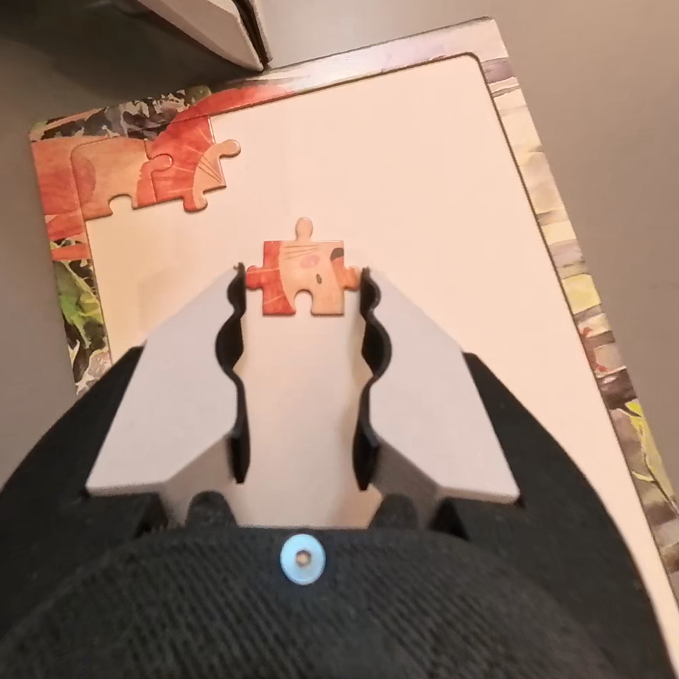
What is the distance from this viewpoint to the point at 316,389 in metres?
0.153

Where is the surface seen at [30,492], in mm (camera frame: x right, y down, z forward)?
(-51, 25, 59)

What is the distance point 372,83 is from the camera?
0.525 ft

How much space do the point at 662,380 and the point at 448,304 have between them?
9.0 centimetres

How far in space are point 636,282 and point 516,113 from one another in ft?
0.293

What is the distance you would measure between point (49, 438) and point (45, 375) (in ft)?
0.326

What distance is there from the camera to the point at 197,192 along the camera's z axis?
0.150 m

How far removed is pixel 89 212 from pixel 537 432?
17.7cm

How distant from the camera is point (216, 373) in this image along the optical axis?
0.083 metres

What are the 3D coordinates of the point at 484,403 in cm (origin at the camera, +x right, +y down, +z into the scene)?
(3.0, 1.3, 8.3)

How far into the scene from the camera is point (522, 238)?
0.536 feet

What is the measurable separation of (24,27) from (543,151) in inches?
9.65

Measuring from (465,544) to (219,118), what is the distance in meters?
0.175

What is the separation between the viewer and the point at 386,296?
11.4cm

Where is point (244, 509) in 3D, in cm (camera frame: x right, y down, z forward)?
(-3.8, 6.5, 14.8)

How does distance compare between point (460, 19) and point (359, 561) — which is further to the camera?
point (460, 19)

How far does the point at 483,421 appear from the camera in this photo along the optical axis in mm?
79

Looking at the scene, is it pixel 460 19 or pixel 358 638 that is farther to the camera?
pixel 460 19

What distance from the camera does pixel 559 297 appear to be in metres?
0.164

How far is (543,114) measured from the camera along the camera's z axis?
0.547 ft
